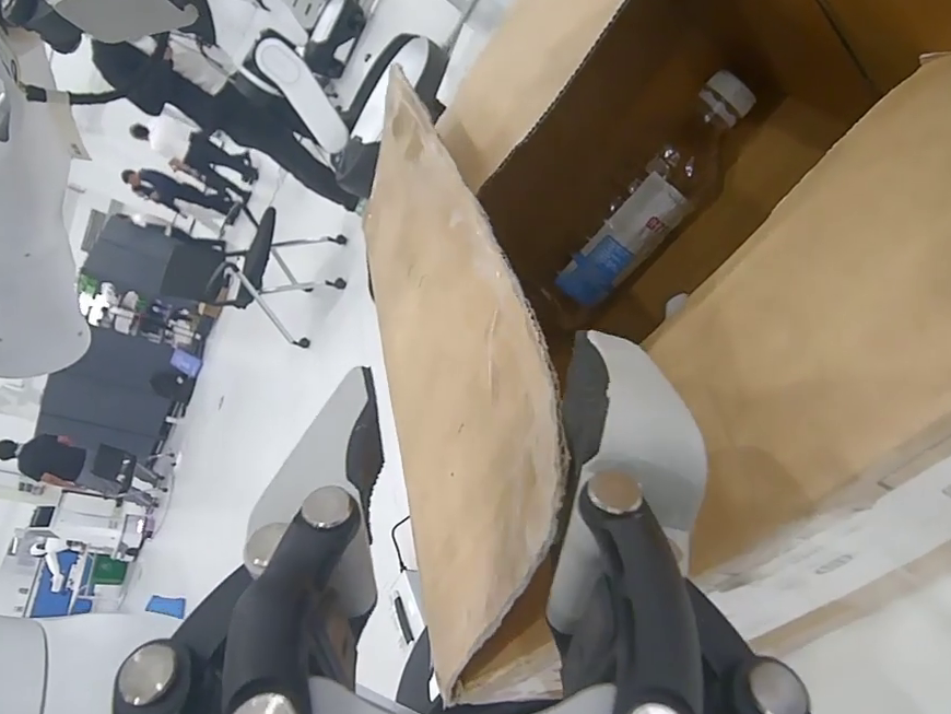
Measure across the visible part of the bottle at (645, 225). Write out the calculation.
Actual span ≈ 15.1 cm
Endpoints: (583, 306), (749, 91)
Span in pixels = sqrt((749 - 583)^2 + (306 - 91)^2) = 272 px
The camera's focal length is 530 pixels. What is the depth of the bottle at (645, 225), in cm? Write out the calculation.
Distance from the camera = focal length * actual span / span in pixels = 530 * 15.1 / 272 = 29.4 cm
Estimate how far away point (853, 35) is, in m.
0.178
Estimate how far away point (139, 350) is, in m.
3.441
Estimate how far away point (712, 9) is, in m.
0.242
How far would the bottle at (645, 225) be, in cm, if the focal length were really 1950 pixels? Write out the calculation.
Distance from the camera = focal length * actual span / span in pixels = 1950 * 15.1 / 272 = 108.3 cm
